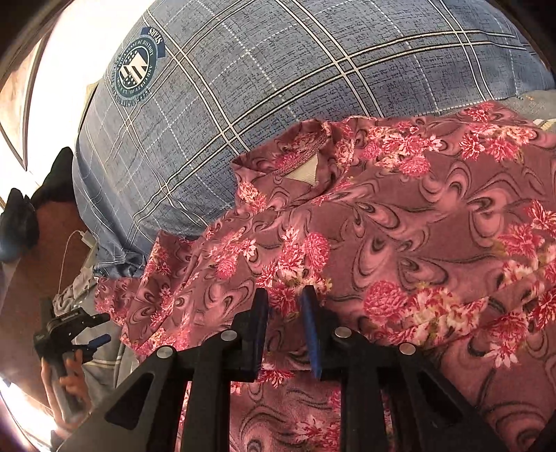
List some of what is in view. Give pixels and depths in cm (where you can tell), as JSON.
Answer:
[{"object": "white charger cable", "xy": [85, 237]}, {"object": "large blue checked pillow", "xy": [243, 87], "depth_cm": 19.4}]

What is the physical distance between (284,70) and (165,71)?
0.566 feet

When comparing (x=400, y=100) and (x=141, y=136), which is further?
(x=141, y=136)

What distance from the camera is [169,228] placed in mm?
333

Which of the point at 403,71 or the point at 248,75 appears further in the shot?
the point at 248,75

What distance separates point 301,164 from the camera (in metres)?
0.203

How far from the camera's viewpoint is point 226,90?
0.654ft

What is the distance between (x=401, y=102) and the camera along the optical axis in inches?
6.35

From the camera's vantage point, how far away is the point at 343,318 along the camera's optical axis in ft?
0.315

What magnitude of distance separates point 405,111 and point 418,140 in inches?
2.87

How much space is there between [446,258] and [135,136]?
397 millimetres

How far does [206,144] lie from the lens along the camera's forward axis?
0.241 metres

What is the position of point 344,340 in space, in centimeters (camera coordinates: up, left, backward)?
(-3.9, -2.4, -7.1)

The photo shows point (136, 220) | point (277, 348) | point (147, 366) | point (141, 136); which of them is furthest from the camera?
point (136, 220)

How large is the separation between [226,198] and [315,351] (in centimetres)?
24.4

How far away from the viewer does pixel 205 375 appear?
2.17 inches

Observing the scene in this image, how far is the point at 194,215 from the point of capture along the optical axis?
0.995ft

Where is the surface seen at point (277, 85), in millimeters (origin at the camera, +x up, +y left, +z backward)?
(160, 2, -185)
